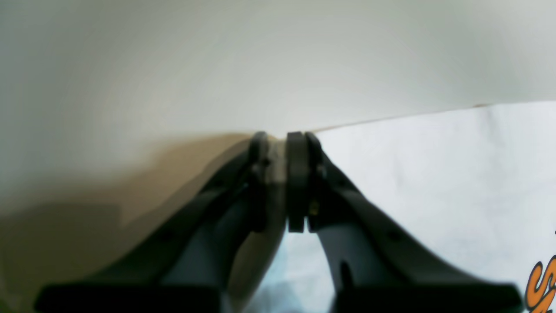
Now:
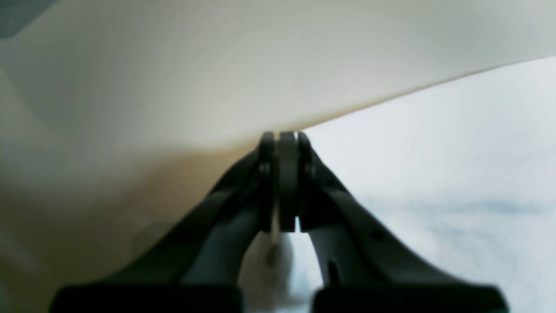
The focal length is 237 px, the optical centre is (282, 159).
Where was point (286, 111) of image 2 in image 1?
[231, 127]
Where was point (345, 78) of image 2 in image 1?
[319, 92]
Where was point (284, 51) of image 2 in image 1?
[236, 36]
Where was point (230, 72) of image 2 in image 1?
[144, 51]
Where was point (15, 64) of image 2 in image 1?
out of view
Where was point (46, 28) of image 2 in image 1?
out of view
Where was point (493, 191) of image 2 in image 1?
[465, 249]
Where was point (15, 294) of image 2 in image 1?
out of view
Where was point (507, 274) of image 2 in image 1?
out of view
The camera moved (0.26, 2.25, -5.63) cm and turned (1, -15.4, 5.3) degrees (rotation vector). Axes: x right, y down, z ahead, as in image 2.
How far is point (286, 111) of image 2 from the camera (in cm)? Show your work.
In image 1: (231, 127)
Lens distortion: small
With the camera's turn undone = (231, 127) rotated by (-1, 15.4, -5.3) degrees = (293, 134)
Parallax in y = 134 - 111 = 23 px
Pixels from centre = 134 - 159 = -25 px
Depth = (focal length * move down - pixels from centre * move ahead) / parallax = (237 * 2.25 - (-25) * (-5.63)) / 23 = (533.25 - 140.75) / 23 = 392.5 / 23 = 17.1 cm
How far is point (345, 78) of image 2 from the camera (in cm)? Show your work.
In image 1: (319, 92)
Lens distortion: small
With the camera's turn undone = (319, 92) rotated by (-1, 15.4, -5.3) degrees = (381, 85)
Parallax in x = 381 - 345 = 36 px
Pixels from centre = 381 - 282 = 99 px
Depth = (focal length * move right - pixels from centre * move ahead) / parallax = (237 * 0.26 - 99 * (-5.63)) / 36 = (61.62 - (-557.37)) / 36 = 618.99 / 36 = 17.2 cm
